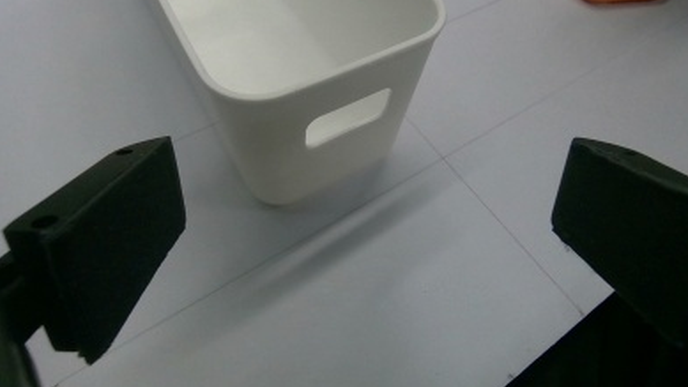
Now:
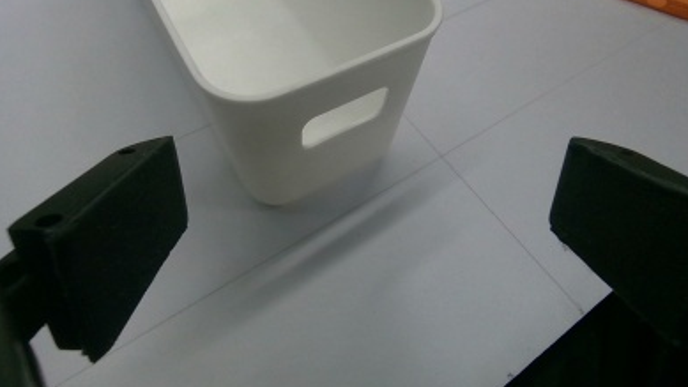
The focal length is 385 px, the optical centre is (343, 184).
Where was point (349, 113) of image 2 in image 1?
[351, 115]
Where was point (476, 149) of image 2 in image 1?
[478, 151]
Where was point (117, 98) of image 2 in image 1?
[121, 97]
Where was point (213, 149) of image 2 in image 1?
[215, 148]
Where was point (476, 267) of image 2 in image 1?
[477, 268]
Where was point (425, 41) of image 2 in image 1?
[428, 43]
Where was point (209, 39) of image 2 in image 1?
[212, 40]
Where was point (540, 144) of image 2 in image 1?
[541, 146]
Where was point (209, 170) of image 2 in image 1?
[212, 169]
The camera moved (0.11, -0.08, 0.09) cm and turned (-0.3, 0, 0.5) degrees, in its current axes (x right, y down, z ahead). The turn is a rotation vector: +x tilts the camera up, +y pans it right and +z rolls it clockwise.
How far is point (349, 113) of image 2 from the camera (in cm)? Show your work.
Match in image 1: (351, 115)
Lens distortion: small
Without the rotation = (351, 115) rotated by (0.3, 0, -0.5) degrees = (350, 113)
Disparity in x = 350 - 349 = 1 px, too small to triangulate
Depth by eye ~ 23.7 cm
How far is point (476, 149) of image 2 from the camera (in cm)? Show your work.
Match in image 1: (478, 151)
Lens distortion: small
Without the rotation = (478, 151) rotated by (0.3, 0, -0.5) degrees = (478, 148)
Disparity in x = 478 - 476 = 2 px, too small to triangulate
Depth by eye ~ 23.0 cm
